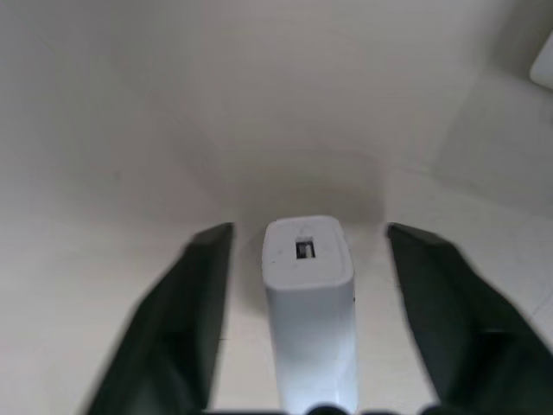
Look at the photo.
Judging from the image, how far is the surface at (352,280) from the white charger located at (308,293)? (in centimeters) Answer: 1.2
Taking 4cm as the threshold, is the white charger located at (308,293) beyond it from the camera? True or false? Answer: true
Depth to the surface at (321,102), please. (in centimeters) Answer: 9.8
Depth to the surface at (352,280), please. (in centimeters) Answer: 8.6
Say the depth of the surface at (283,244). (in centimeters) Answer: 9.4
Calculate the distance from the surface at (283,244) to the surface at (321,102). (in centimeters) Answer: 4.2
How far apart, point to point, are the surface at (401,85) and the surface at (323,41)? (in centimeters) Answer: 2.5
